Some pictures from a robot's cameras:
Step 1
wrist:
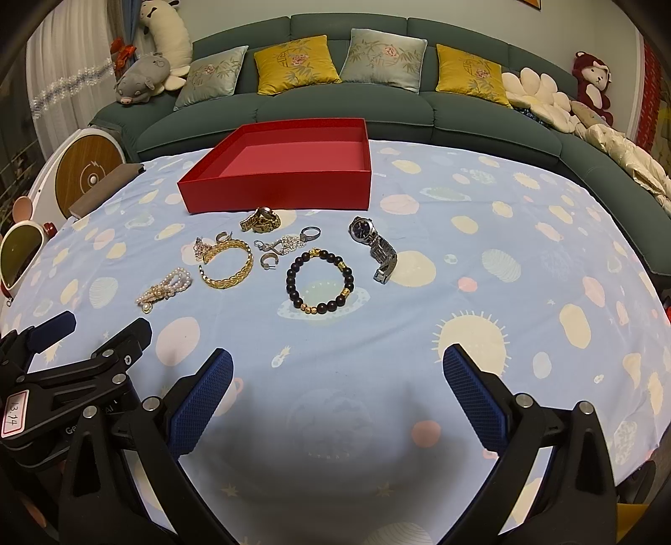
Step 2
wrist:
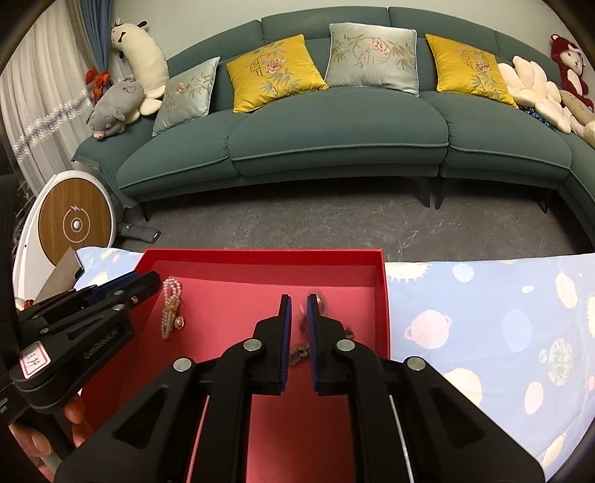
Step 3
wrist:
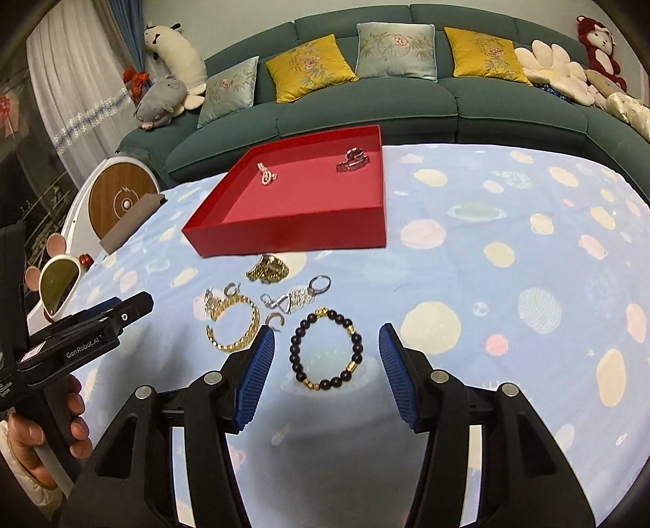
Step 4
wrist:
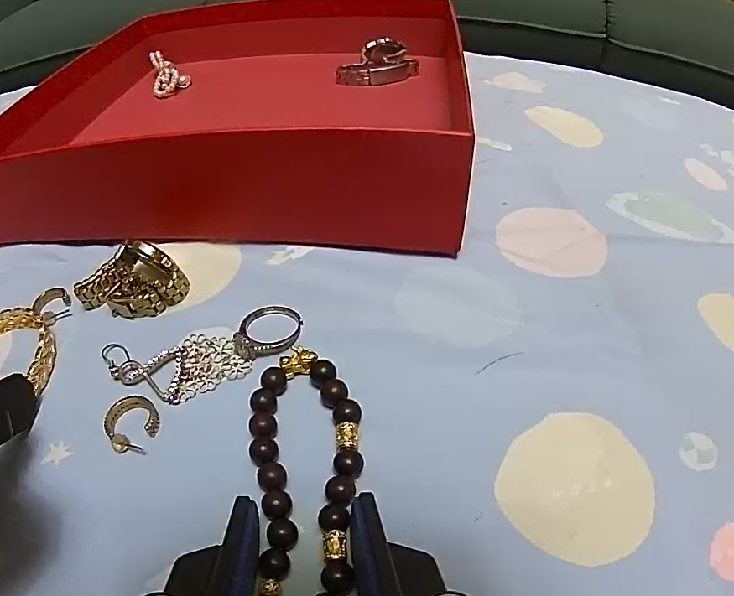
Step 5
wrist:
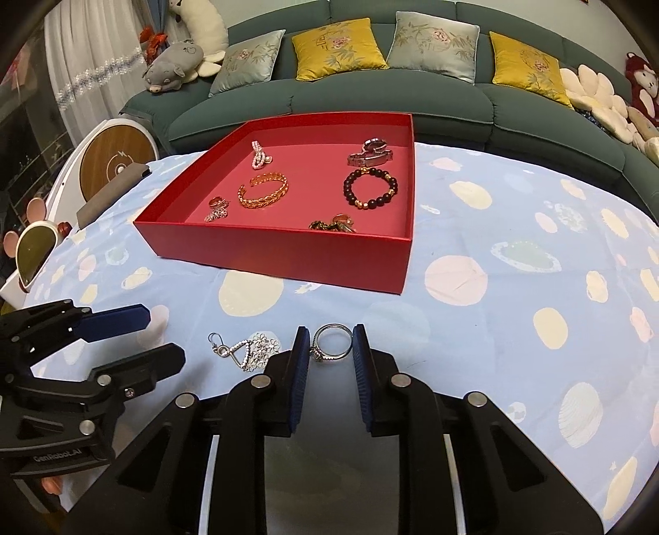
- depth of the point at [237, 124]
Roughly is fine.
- 85 cm.
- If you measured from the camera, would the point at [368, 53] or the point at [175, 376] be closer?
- Pretty sure it's the point at [175, 376].
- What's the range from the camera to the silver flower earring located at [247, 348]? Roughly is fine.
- Maybe 15 cm.
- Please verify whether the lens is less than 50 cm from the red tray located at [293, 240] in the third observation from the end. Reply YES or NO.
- YES
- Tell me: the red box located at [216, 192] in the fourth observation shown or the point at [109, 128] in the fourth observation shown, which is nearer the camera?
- The nearer one is the red box located at [216, 192] in the fourth observation shown.
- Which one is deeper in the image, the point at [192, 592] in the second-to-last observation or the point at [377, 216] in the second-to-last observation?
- That would be the point at [377, 216] in the second-to-last observation.
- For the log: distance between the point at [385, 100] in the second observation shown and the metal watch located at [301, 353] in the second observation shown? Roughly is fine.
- Close to 77 cm.
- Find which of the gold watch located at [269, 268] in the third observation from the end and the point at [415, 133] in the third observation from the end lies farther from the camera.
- The point at [415, 133] in the third observation from the end, I'd say.
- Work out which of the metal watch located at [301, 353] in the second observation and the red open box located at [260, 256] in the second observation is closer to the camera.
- Going with the metal watch.
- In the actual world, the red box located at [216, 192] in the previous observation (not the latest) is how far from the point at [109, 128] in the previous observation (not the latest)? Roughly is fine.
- Close to 17 cm.
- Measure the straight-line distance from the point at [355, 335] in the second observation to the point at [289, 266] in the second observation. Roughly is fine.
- ~8 cm
